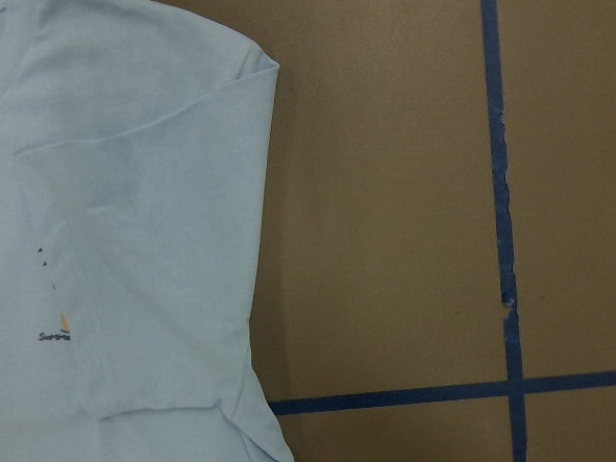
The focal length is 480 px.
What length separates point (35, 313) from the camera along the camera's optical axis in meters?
0.316

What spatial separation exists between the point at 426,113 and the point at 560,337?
16.9 cm

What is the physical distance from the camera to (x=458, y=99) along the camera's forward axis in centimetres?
31.0

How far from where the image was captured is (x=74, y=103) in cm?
31.3

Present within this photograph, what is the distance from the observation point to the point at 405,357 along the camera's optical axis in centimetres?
31.4

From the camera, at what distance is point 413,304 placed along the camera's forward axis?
0.313 metres

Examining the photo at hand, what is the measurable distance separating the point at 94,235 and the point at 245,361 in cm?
12.8

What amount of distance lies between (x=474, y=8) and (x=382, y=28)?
0.198ft

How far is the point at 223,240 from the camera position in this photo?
310 mm

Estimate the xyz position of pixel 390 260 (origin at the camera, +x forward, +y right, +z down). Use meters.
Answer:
(0.313, 0.054, 0.019)

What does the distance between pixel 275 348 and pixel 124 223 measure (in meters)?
0.128

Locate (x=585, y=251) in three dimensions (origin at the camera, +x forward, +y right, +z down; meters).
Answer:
(0.311, 0.179, 0.013)

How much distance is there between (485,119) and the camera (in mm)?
310

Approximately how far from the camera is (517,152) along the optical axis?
1.018 feet

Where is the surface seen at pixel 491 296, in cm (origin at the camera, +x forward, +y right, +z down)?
(31.2, 11.9, 4.3)

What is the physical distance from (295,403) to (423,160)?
0.179 m

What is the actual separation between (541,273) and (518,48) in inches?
5.72

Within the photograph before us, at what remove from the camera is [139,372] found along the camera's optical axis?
315 mm
